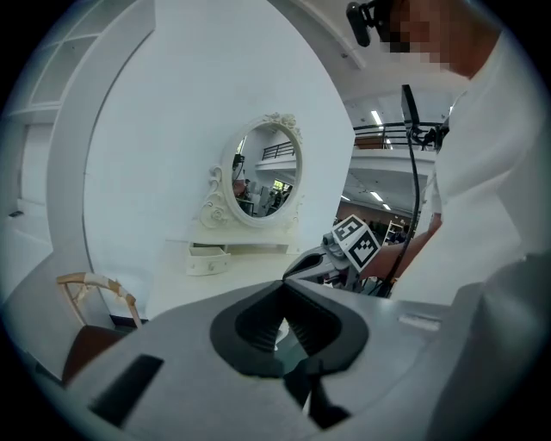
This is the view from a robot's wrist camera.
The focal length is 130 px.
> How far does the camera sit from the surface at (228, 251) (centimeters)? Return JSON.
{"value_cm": 71.4}
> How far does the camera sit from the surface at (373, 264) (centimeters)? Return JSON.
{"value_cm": 23.1}
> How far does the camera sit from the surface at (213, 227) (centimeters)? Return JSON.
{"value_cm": 65.8}
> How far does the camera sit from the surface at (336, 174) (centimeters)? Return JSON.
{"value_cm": 127.7}
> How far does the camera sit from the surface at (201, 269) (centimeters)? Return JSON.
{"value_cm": 43.9}
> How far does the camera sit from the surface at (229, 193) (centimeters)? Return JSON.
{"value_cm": 65.3}
